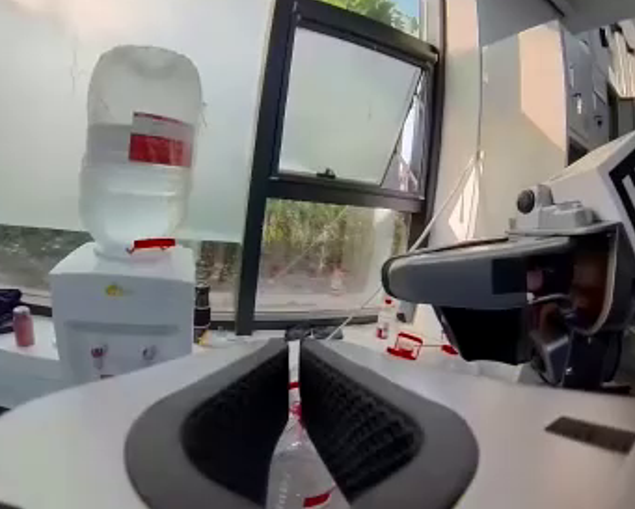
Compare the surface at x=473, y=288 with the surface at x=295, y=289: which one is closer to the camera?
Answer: the surface at x=473, y=288
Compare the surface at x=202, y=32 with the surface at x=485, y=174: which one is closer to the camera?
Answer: the surface at x=202, y=32
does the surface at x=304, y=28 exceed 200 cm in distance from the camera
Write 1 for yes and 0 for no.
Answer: 0
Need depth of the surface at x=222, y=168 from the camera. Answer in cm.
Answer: 111.0 cm
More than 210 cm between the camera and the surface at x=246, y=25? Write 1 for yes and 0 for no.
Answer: 0
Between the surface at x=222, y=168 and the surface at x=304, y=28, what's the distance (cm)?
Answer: 76.4 cm
